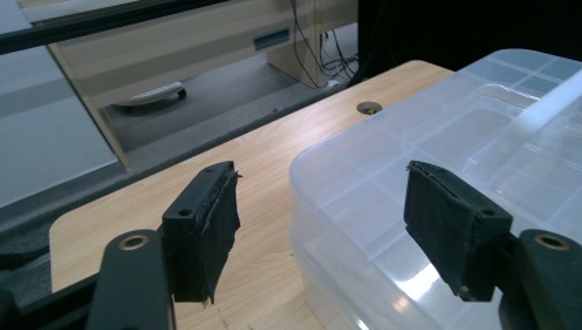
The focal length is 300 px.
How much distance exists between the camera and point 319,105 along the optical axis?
598mm

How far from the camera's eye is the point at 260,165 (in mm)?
475

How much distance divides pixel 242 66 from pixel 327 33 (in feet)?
2.138

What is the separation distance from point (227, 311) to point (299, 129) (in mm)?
327

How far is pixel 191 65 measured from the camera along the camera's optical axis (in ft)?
4.514

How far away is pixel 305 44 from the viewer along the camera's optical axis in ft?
5.518

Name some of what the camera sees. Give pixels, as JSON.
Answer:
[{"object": "box", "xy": [438, 158]}]

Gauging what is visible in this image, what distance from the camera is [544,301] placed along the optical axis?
1.97 inches

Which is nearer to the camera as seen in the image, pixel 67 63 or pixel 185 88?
pixel 67 63

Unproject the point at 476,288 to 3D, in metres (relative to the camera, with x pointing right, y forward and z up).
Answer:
(0.046, 0.073, -0.030)

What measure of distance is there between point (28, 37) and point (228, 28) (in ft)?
2.612

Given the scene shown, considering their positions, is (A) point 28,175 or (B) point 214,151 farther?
(A) point 28,175

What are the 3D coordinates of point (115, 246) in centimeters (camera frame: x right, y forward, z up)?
(-3.8, 6.4, -1.8)

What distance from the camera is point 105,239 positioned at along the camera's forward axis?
38.9cm

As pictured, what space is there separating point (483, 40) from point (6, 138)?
5.870 feet

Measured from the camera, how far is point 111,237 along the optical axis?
0.392 meters

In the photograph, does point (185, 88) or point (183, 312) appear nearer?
point (183, 312)

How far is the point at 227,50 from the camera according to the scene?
144.1cm
